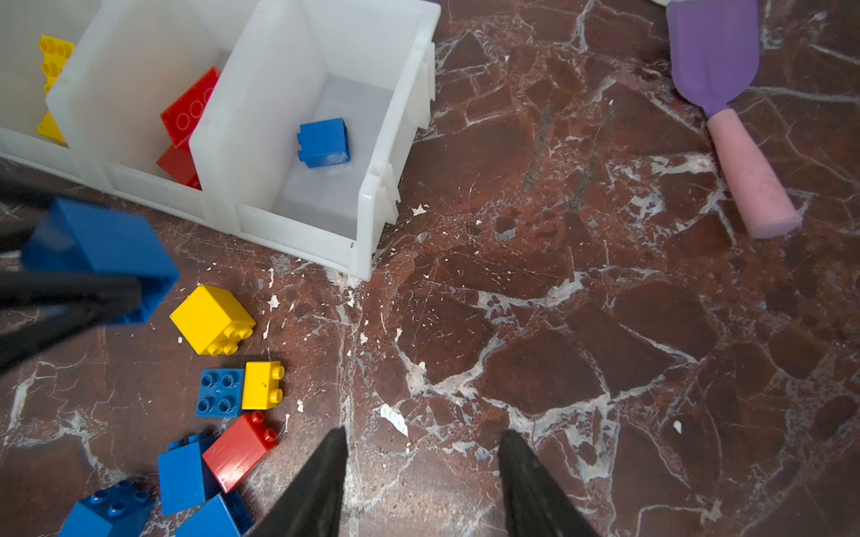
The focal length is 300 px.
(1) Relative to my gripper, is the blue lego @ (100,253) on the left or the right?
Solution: Left.
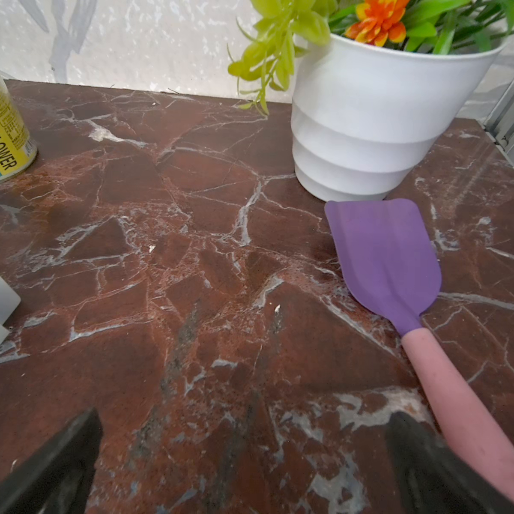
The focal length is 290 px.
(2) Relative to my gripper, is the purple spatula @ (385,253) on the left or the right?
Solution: Right.
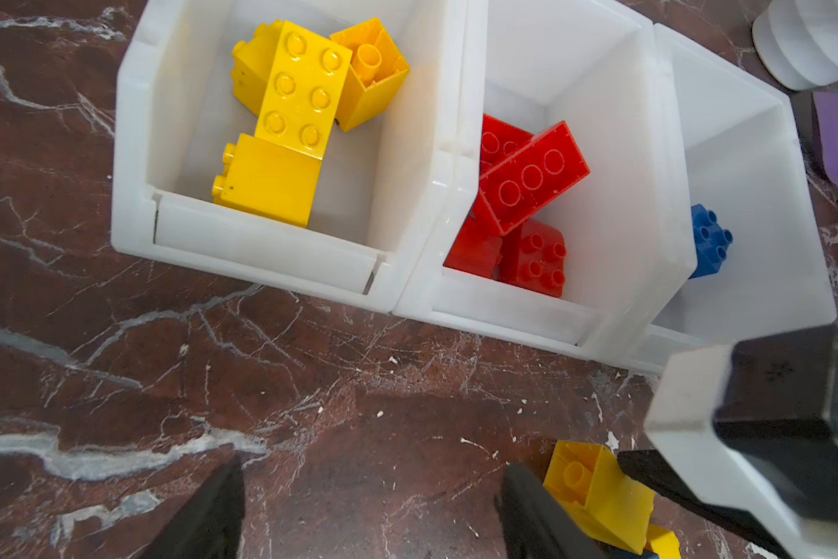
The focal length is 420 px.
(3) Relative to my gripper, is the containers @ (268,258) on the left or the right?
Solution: Left.
